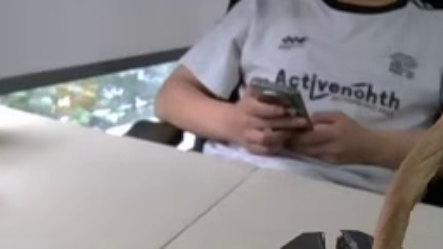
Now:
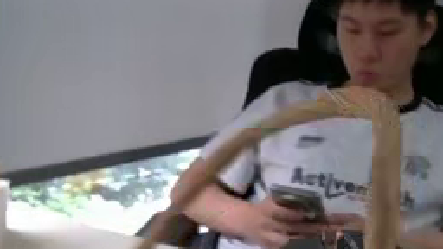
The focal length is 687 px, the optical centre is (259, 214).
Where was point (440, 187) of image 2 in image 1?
[427, 87]
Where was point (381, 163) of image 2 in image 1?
moved
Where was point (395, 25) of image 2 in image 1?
out of view
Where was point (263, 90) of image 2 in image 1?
out of view
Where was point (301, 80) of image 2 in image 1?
out of view
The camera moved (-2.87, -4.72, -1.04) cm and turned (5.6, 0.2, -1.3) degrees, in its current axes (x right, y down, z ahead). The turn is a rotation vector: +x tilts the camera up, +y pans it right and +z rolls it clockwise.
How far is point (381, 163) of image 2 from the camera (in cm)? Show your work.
Match in image 1: it moved, so can't triangulate
Estimated depth ≈ 7.6 cm
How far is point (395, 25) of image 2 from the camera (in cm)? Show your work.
Match in image 1: out of view, so can't triangulate
Estimated depth ≈ 100.8 cm
